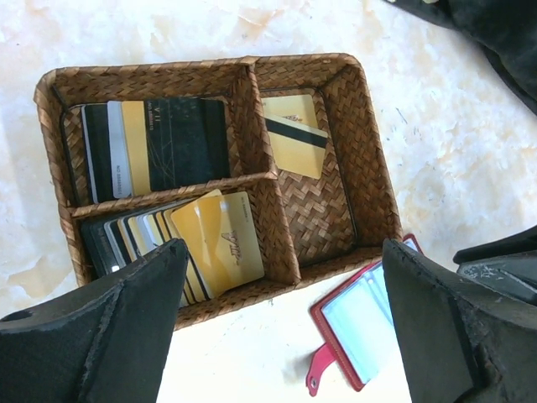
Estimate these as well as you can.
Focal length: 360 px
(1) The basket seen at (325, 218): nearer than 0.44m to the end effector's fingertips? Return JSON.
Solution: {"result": true}
